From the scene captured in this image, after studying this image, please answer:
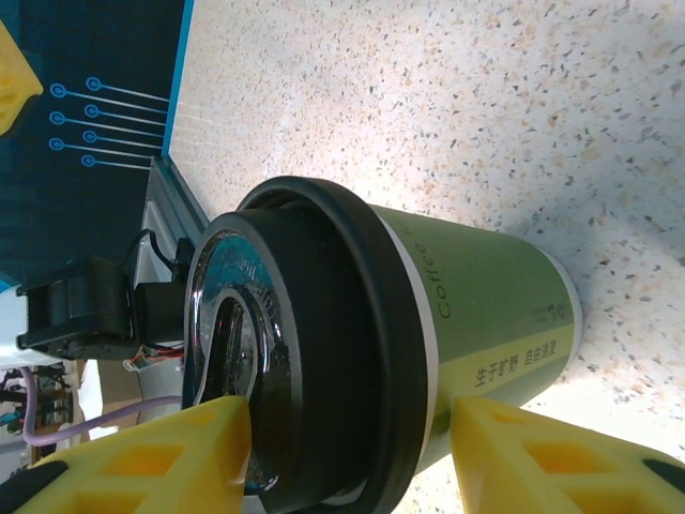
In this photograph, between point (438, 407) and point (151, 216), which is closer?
point (438, 407)

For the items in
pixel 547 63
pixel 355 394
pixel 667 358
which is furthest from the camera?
pixel 547 63

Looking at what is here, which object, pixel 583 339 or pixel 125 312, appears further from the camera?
pixel 125 312

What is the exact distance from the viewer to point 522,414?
7.9 cm

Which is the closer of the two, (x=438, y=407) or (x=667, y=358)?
(x=438, y=407)

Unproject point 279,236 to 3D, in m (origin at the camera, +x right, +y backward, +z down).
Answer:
(-0.013, -0.085, -0.005)

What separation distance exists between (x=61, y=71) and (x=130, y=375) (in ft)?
1.434

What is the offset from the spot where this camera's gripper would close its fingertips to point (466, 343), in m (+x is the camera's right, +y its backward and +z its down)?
(0.026, -0.001, -0.016)

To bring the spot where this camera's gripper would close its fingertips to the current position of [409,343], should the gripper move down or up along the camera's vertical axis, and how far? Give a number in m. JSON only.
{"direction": "up", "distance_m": 0.020}

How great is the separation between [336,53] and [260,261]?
0.226 metres

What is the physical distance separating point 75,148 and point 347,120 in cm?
50.9

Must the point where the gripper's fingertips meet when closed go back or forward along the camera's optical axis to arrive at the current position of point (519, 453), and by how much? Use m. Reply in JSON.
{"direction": "back", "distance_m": 0.028}

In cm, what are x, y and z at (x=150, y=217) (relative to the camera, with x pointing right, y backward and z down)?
(-30.4, -65.5, -6.8)

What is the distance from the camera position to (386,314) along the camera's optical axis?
7.7cm

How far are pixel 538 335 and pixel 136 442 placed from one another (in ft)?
0.340

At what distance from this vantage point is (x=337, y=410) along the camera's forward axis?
0.249ft

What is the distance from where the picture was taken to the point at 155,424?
76 millimetres

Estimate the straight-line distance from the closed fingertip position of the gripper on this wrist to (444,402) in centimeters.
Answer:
2.1

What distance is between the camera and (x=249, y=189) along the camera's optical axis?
0.370 meters

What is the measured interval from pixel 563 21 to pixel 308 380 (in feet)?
0.541

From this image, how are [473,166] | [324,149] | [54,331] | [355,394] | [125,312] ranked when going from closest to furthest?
[355,394] < [473,166] < [324,149] < [54,331] < [125,312]

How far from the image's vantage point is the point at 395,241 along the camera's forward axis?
0.094 meters

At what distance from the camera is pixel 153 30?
1.830ft

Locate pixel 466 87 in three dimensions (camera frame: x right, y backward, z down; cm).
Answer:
(5.6, -19.1, -8.0)

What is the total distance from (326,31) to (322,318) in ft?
0.850

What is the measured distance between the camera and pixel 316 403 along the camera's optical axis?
0.242 feet

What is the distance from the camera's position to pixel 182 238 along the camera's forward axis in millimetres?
500
